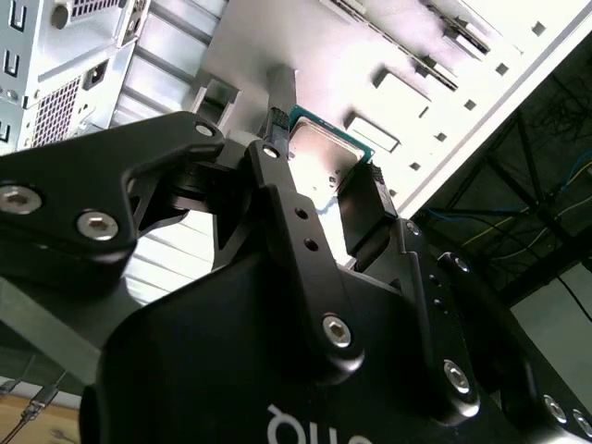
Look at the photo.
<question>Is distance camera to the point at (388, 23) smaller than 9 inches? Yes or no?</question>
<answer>no</answer>
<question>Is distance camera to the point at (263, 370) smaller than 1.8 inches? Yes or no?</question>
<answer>no</answer>
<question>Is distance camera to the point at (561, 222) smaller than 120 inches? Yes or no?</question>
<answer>yes</answer>
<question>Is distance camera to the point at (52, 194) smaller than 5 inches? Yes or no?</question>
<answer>yes</answer>
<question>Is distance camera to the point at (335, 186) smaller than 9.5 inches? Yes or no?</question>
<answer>yes</answer>
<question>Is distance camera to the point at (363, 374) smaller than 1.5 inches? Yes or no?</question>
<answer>no</answer>
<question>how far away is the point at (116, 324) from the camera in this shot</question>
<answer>Depth: 2.6 inches.</answer>
